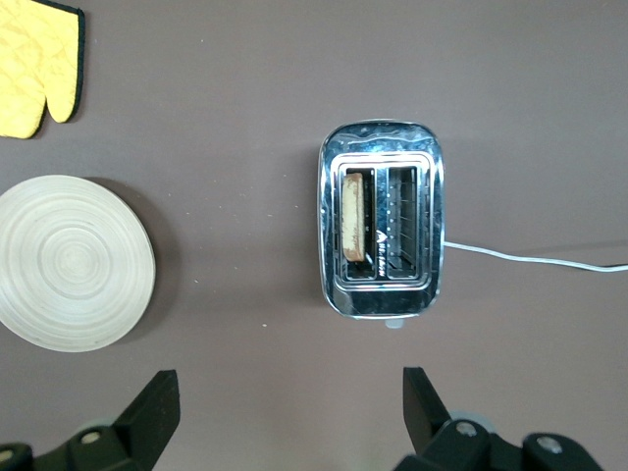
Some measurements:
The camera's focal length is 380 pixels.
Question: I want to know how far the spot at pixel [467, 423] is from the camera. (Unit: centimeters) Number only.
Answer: 10.5

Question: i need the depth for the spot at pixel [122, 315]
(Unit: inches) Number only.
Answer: 25.7

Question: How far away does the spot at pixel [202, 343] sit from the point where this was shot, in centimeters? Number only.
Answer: 68.3

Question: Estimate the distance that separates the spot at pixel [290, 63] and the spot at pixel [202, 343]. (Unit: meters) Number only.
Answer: 0.508

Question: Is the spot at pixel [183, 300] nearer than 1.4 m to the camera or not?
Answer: Yes

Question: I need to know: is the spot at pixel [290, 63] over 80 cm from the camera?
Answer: No

